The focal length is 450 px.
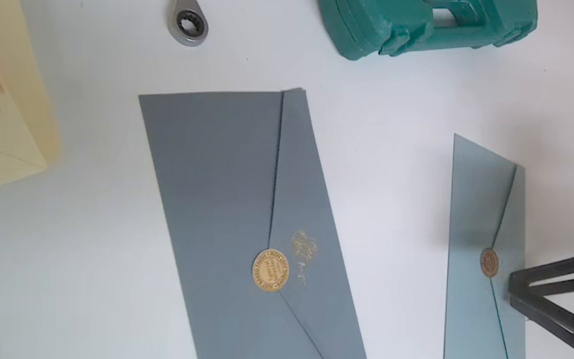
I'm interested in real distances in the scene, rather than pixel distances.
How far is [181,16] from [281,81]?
72 millimetres

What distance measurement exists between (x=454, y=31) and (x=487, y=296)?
0.228 meters

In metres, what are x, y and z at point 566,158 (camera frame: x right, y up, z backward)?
(0.344, 0.024, -0.494)

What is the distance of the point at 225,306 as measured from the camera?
0.281m

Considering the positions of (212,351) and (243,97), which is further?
(243,97)

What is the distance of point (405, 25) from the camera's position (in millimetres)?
327

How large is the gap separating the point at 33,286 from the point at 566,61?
603mm

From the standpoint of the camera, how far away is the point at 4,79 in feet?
0.852

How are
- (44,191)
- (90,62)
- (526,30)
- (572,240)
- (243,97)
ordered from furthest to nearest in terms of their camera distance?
(572,240)
(526,30)
(243,97)
(90,62)
(44,191)

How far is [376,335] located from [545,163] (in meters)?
0.302

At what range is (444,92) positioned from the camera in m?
0.410

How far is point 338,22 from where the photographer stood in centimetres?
33.9

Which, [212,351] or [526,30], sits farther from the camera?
[526,30]

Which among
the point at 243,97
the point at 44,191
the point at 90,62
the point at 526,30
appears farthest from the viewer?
the point at 526,30

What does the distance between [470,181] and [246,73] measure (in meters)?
0.225

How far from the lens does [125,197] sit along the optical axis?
27.1cm

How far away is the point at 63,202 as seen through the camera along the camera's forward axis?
259 mm

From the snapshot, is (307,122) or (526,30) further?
(526,30)

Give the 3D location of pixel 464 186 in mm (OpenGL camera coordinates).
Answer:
(167, -6, -397)

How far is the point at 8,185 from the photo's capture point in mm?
251

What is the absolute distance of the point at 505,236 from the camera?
41.1cm

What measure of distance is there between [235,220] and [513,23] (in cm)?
31.6

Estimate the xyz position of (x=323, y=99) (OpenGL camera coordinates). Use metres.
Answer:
(0.031, 0.055, -0.343)
